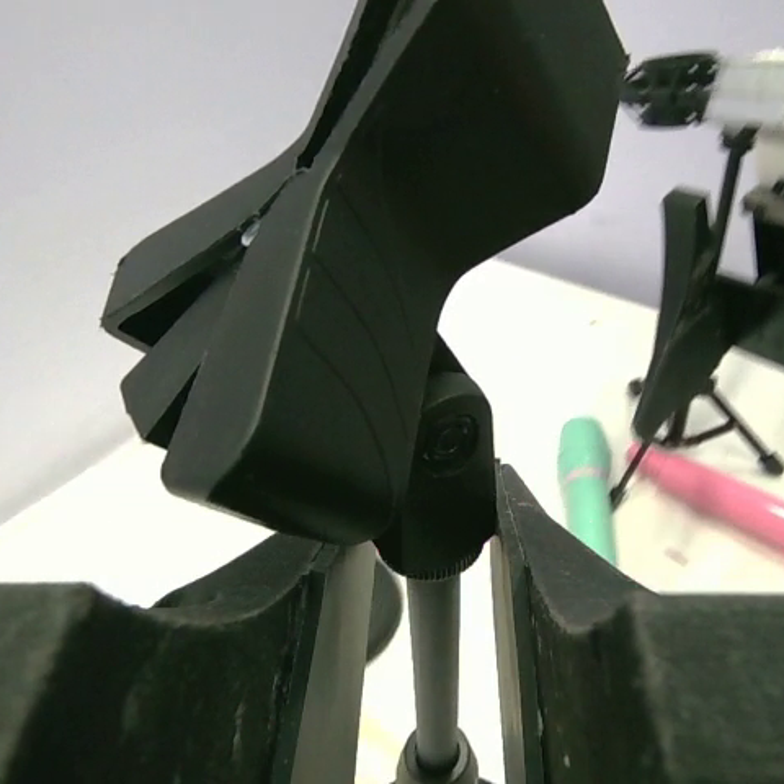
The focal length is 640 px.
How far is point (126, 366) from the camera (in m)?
0.619
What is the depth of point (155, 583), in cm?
51.1
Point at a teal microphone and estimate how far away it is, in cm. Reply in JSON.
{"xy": [583, 453], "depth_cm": 53.9}
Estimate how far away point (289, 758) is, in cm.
7.1
